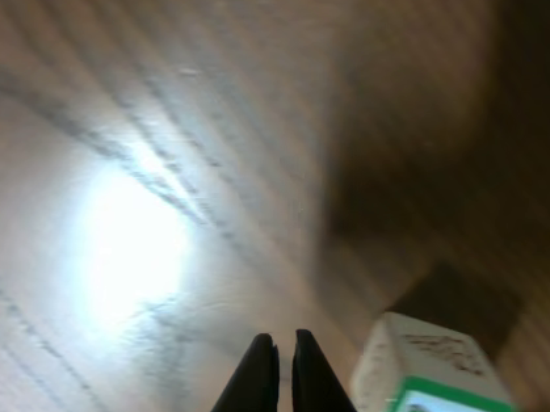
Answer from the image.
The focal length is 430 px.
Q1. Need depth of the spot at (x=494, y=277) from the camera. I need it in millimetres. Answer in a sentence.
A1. The spot at (x=494, y=277) has a depth from the camera of 125 mm.

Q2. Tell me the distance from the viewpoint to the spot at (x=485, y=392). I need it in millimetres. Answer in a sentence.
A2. Measured from the camera, the spot at (x=485, y=392) is 103 mm away.

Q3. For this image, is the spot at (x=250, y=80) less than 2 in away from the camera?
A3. no

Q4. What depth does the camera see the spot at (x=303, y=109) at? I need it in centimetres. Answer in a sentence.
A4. The camera sees the spot at (x=303, y=109) at a depth of 11.6 cm.

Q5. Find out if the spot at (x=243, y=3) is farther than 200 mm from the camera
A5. no

